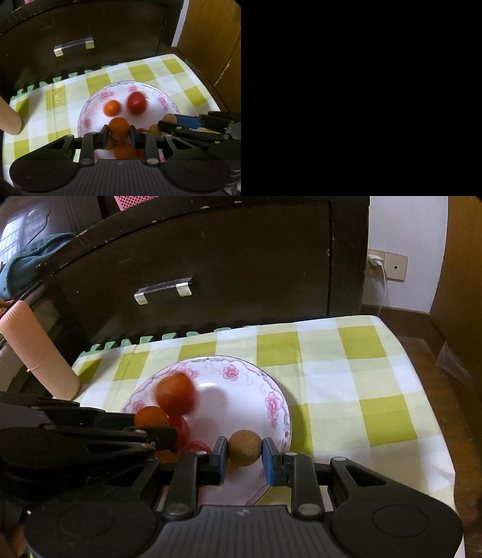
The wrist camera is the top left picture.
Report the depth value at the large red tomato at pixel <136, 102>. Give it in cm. 20.2
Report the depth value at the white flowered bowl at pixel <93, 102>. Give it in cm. 19.9
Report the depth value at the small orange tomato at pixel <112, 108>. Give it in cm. 20.1
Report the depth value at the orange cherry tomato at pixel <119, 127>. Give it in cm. 13.8
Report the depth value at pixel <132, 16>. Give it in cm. 19.5
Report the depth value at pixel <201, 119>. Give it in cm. 13.1
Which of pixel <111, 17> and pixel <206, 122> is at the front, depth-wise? pixel <206, 122>
